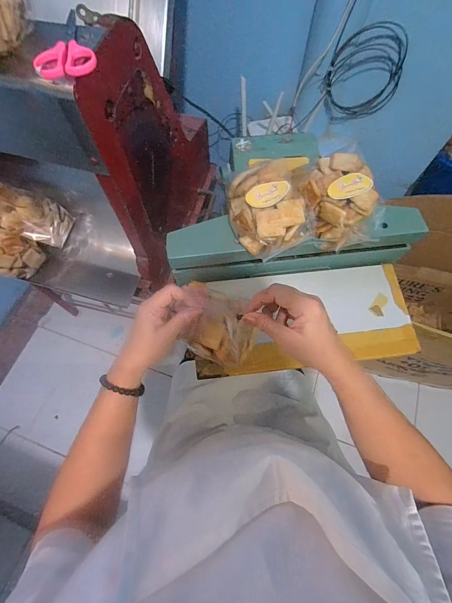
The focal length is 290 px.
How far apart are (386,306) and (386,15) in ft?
2.14

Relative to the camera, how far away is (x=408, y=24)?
648mm

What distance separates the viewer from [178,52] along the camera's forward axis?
0.85 meters

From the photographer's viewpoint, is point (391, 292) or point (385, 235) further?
point (391, 292)

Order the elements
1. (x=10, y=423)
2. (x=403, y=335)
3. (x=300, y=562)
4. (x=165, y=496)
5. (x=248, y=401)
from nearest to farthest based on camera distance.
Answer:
(x=300, y=562), (x=165, y=496), (x=403, y=335), (x=248, y=401), (x=10, y=423)

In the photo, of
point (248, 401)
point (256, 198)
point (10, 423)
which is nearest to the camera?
point (256, 198)

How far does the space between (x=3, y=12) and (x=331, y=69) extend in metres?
0.70

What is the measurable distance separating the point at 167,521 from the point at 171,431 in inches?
14.69

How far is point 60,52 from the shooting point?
1.083 ft

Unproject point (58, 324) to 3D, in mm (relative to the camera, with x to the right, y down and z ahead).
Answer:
(-749, 105, 1294)

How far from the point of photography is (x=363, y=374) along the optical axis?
33.1 cm

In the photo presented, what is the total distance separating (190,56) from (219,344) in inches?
36.35

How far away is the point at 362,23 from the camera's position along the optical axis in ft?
2.16

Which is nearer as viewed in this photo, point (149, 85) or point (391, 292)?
point (149, 85)

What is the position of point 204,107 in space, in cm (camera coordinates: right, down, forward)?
(-7.3, -65.1, 97.1)

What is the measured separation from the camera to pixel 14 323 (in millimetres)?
1286

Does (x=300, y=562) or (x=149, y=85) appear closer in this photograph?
(x=300, y=562)

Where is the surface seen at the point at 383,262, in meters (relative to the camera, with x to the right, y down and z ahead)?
(0.310, -0.076, 0.569)

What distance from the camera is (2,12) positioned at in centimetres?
31.7

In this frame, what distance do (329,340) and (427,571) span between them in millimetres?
188

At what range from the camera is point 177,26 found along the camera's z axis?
2.659ft

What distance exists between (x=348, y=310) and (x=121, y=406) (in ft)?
1.36

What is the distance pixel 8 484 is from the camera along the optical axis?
1049 millimetres
